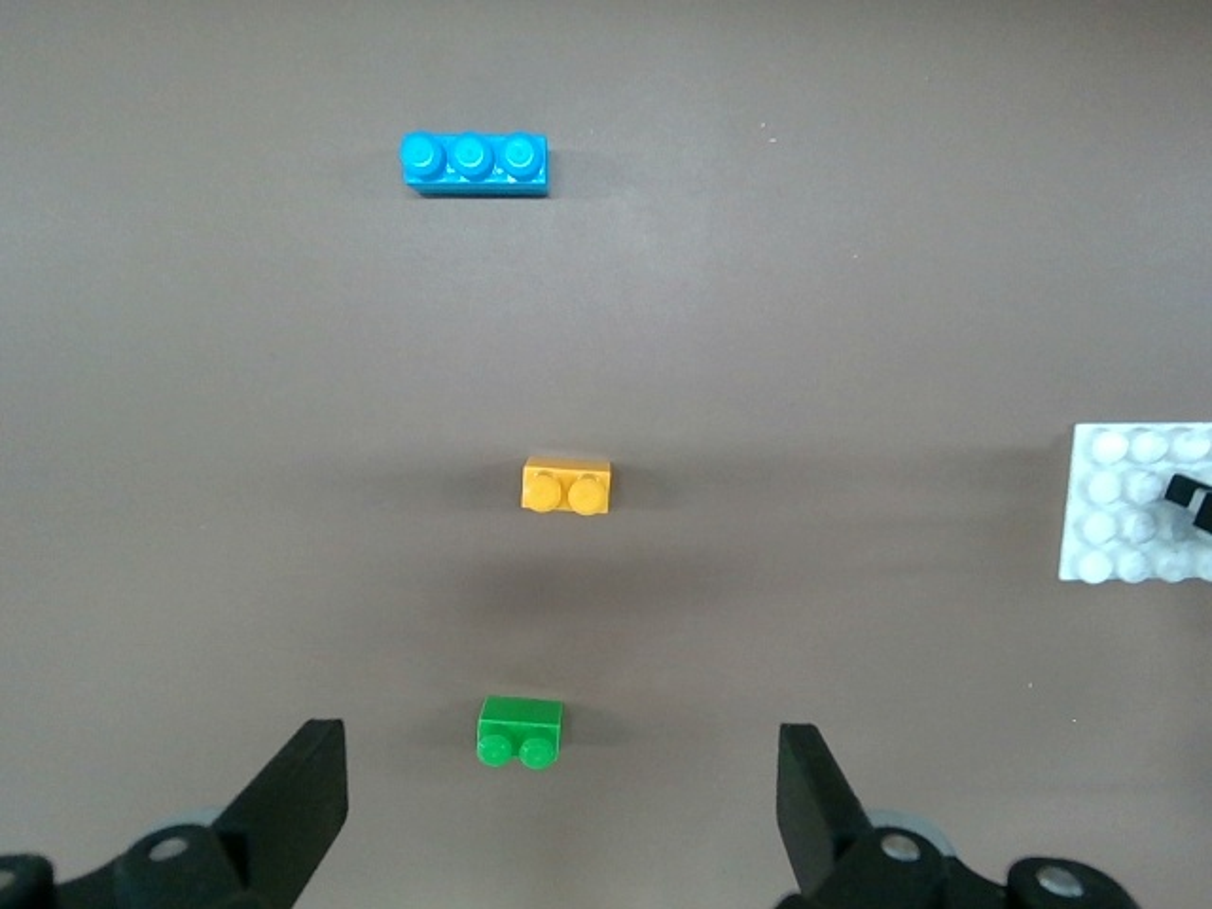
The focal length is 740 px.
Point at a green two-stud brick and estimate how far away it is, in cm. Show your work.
Location: (519, 728)
Edge pixels: (477, 729), (560, 737)
Size in the image = √((560 − 477)² + (737 − 729)²) = 83 px
Real size ≈ 6.4 cm
Distance = focal length × real size / size in the image = 740 × 6.4 / 83 = 57.1 cm
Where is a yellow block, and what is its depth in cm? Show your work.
Location: (557, 483)
Edge pixels: (524, 484), (609, 488)
Size in the image = √((609 − 524)² + (488 − 484)²) = 85 px
Real size ≈ 6.0 cm
Distance = focal length × real size / size in the image = 740 × 6.0 / 85 = 52.2 cm
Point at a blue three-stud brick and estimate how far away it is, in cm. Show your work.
Location: (474, 161)
Edge pixels: (402, 164), (546, 164)
Size in the image = 546 − 402 = 144 px
Real size ≈ 9.3 cm
Distance = focal length × real size / size in the image = 740 × 9.3 / 144 = 47.8 cm
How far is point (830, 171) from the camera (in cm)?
52.4
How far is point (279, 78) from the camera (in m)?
0.502
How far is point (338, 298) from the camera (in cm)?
53.2
